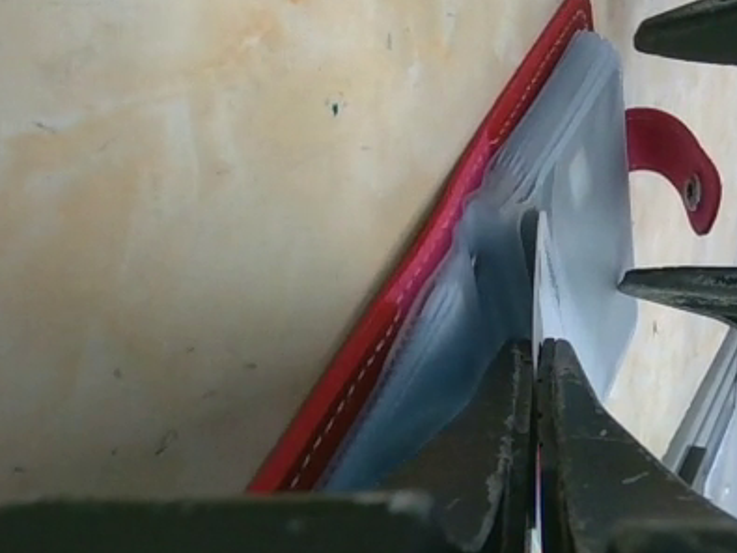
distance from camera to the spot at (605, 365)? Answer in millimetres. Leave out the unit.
203
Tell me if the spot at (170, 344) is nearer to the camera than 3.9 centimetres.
No
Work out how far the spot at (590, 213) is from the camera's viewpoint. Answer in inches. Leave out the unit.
7
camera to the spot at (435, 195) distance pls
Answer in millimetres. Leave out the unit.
142
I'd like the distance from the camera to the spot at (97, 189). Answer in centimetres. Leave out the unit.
8
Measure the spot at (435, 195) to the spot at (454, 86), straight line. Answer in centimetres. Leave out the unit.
2
